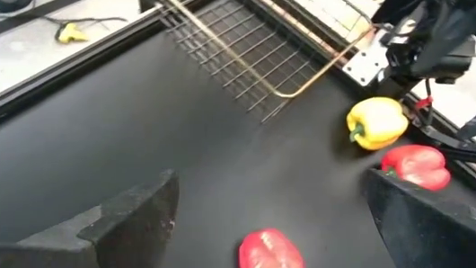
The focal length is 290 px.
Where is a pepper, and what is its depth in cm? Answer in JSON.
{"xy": [270, 258], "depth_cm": 31.1}
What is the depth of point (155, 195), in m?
0.085
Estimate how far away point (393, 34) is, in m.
0.547
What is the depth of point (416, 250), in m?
0.080
